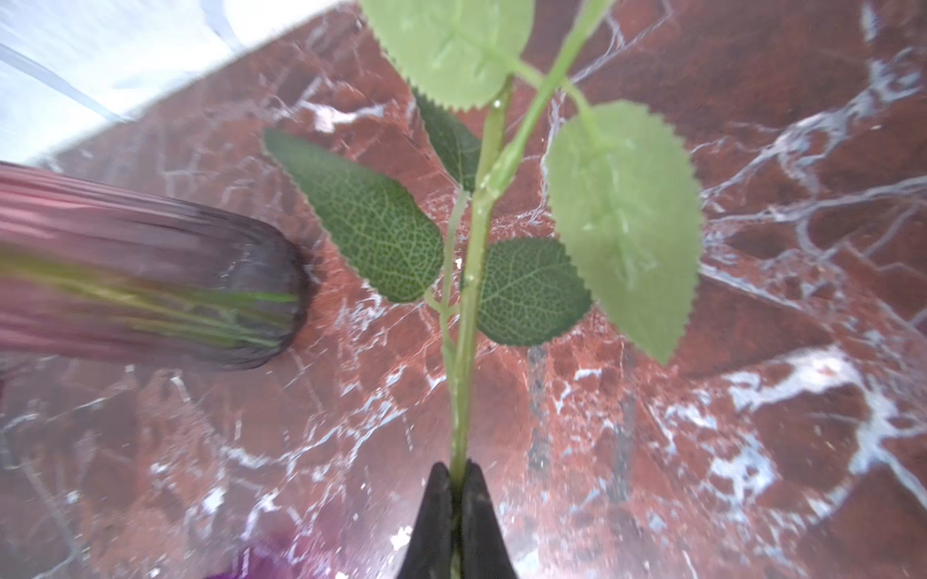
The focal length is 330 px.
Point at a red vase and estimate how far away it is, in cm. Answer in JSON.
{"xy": [140, 278], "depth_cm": 16.0}
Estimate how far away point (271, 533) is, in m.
0.231
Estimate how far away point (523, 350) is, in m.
0.197
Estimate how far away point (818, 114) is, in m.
0.170
